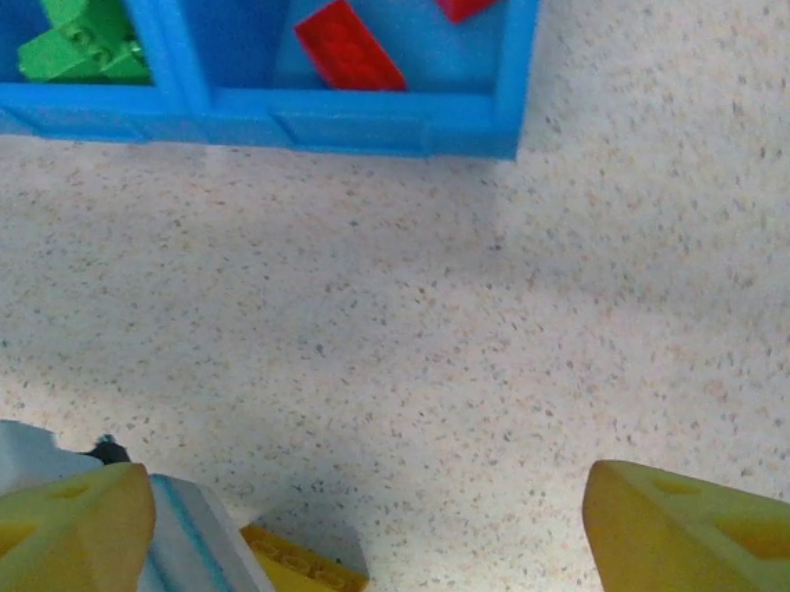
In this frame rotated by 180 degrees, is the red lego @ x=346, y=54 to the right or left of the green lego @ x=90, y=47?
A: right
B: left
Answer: B: left
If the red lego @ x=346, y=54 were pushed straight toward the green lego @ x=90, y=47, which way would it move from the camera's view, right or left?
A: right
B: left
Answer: B: left
